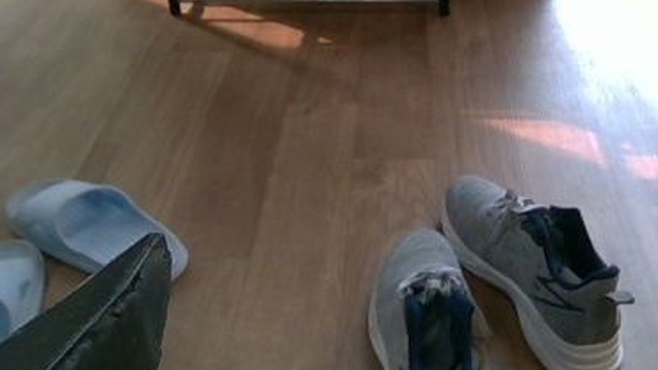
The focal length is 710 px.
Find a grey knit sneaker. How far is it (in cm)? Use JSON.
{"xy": [527, 248], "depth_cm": 67.9}
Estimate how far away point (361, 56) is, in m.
1.151
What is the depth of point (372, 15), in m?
1.280
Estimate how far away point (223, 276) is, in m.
0.751
